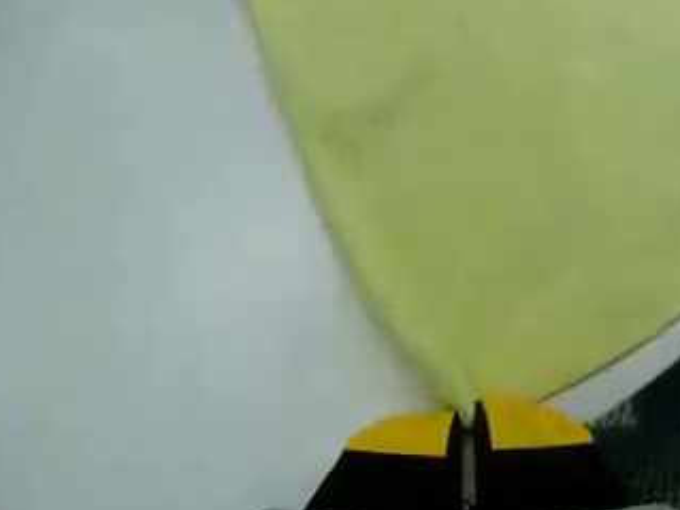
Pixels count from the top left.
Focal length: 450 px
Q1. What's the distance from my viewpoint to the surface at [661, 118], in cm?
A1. It's roughly 13.6 cm from the lens.

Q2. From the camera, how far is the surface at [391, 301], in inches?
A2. That's 5.3 in.

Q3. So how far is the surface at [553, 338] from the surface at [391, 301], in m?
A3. Around 0.051 m, point to point.

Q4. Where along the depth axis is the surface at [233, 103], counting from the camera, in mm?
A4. Approximately 153 mm.

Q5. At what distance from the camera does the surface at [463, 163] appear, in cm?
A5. The surface at [463, 163] sits about 14.1 cm away.

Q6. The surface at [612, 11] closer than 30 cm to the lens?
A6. Yes.

